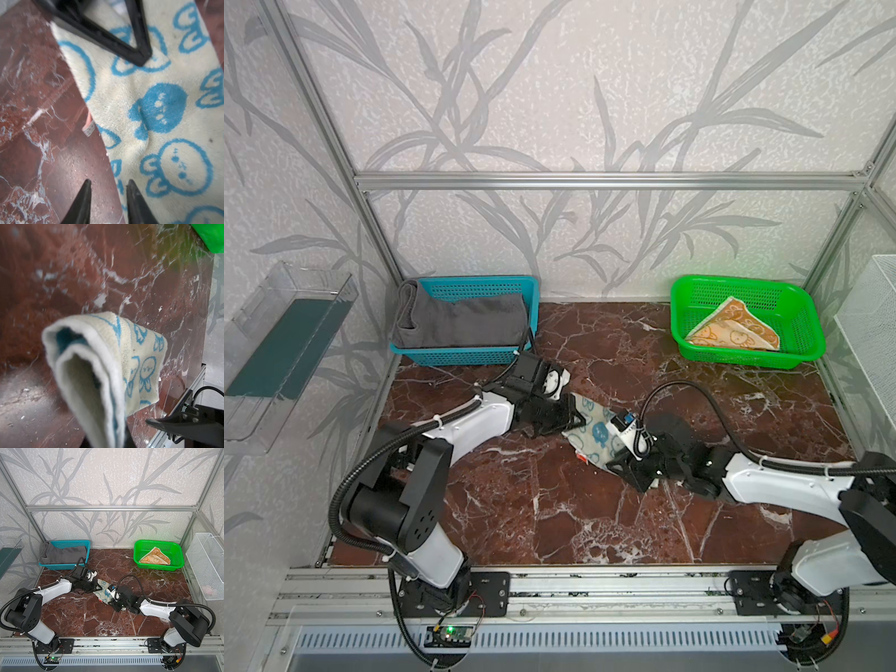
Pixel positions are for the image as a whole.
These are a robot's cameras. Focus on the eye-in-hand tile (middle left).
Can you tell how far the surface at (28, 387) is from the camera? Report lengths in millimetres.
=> Around 119 mm
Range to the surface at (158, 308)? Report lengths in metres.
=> Around 0.261 m
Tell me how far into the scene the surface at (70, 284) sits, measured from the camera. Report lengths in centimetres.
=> Around 13.1 cm
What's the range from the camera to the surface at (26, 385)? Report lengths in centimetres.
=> Around 11.7 cm
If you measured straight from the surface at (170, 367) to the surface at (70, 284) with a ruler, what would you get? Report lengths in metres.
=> Around 0.325 m
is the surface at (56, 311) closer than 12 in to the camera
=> Yes
